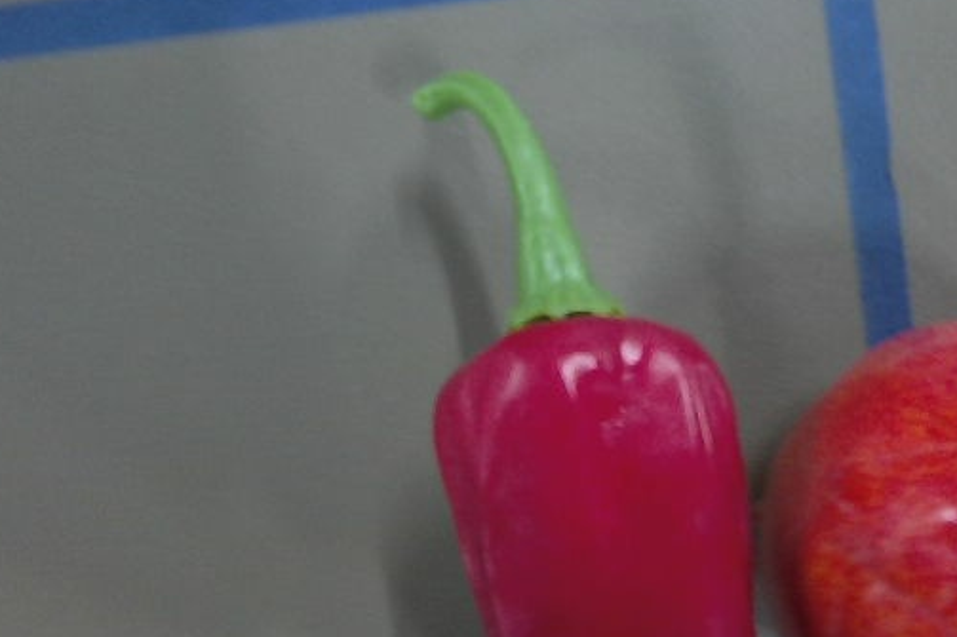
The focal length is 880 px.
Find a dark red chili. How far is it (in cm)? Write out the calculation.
Location: (590, 449)
Edge pixels: (435, 437), (733, 416)
Apparent span = √((733 − 435)² + (437 − 416)²) = 299 px
Actual span ≈ 4.3 cm
Depth = focal length × actual span / apparent span = 880 × 4.3 / 299 = 12.7 cm
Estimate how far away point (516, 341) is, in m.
0.122
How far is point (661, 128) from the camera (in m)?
0.172
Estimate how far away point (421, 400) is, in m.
0.174
